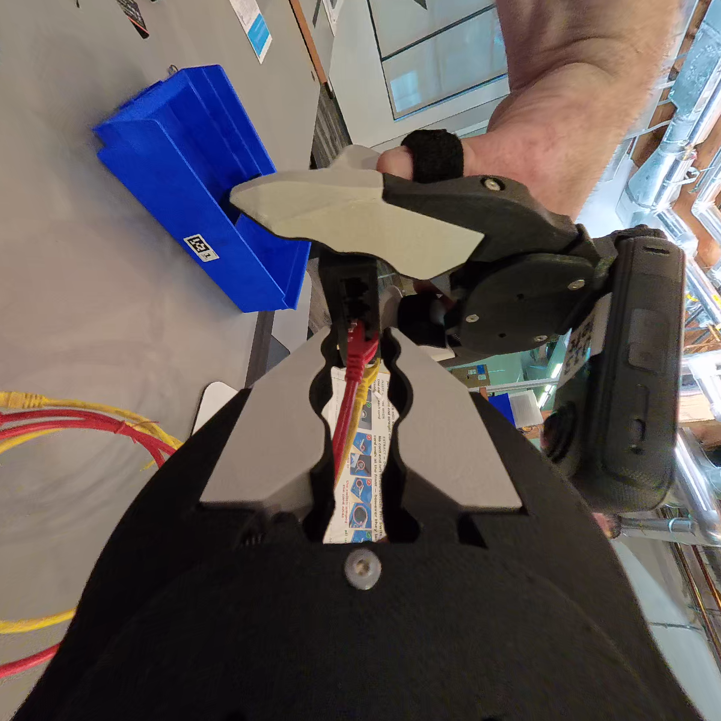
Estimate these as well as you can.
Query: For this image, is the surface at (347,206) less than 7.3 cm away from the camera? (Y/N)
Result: N
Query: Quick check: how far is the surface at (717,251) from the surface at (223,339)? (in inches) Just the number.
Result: 147.0
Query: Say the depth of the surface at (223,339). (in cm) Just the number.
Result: 48.3
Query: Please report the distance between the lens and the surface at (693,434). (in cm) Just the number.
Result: 237.4
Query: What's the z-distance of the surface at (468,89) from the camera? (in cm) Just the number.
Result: 423.6
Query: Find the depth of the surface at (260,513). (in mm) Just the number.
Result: 62
